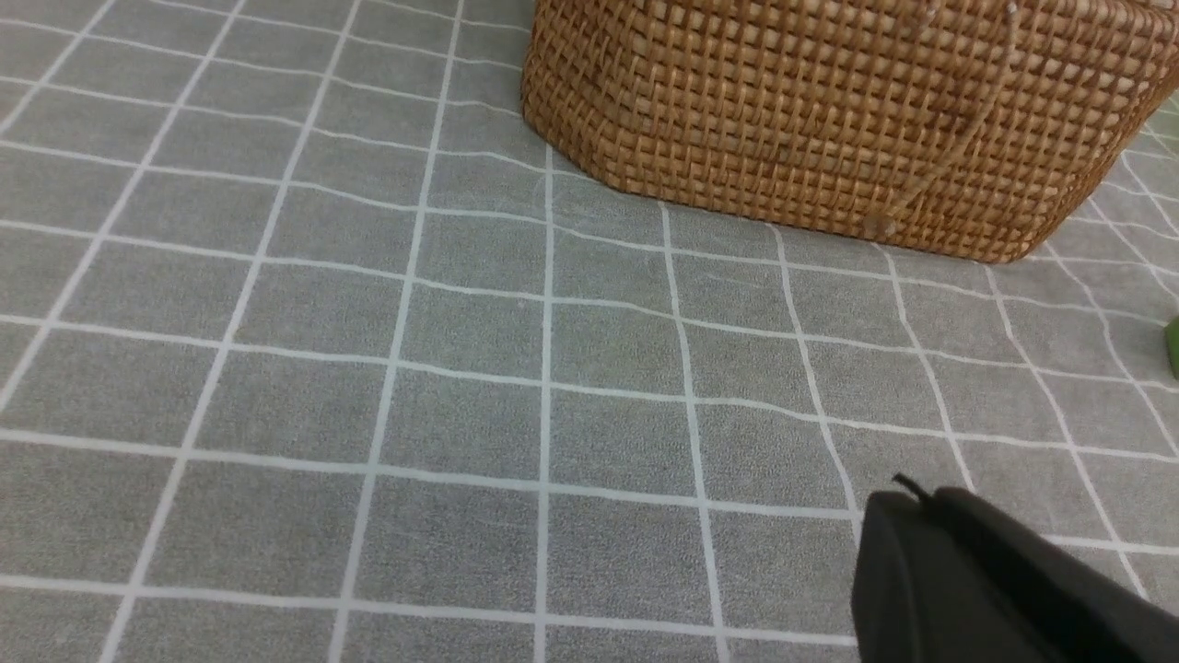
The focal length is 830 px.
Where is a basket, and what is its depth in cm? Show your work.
Pixel: (829, 111)
Edges: (536, 131), (1138, 131)
Span in pixels = 1138 − 536 = 602 px
Actual span ≈ 25.0 cm
Distance = focal length × actual span / span in pixels = 830 × 25.0 / 602 = 34.5 cm
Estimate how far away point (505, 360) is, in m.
0.285
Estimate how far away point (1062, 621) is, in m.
0.086
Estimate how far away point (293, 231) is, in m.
0.302
